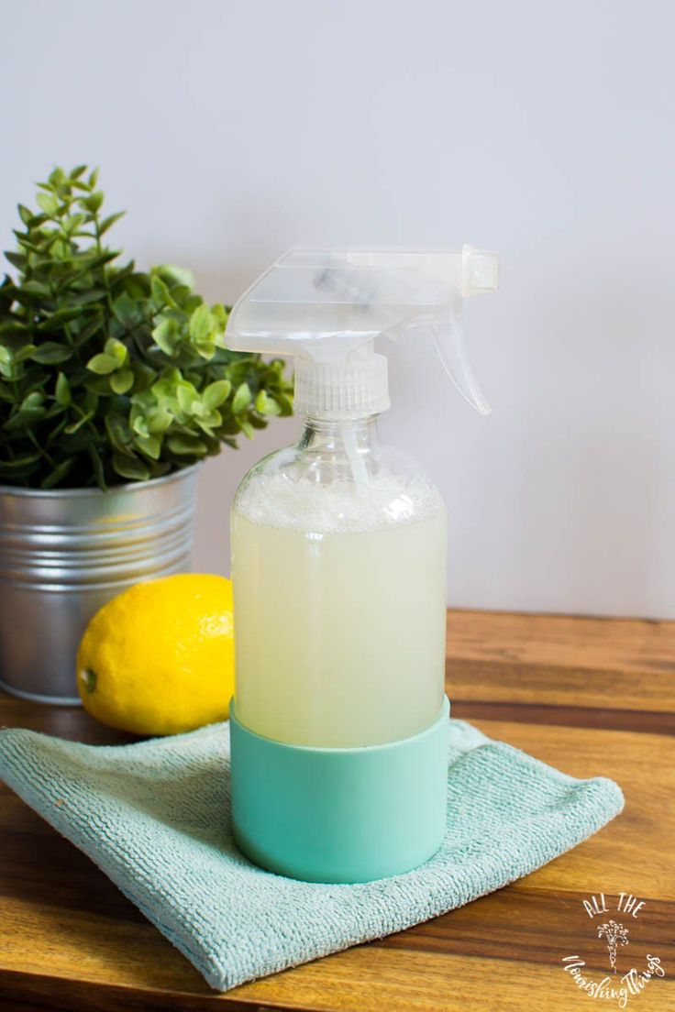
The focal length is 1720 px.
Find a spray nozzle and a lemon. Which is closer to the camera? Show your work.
Spray nozzle: at (358, 314), depth ≈ 58.0 cm
Lemon: at (160, 655), depth ≈ 69.8 cm
Compare the depths: 58.0 < 69.8
Closer to the camera: spray nozzle
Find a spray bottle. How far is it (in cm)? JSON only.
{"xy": [342, 576], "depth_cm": 57.9}
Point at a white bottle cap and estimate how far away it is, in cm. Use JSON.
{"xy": [342, 388], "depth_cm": 58.0}
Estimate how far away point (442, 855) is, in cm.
61.9
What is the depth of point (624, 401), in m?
0.849
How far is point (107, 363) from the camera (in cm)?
73.0
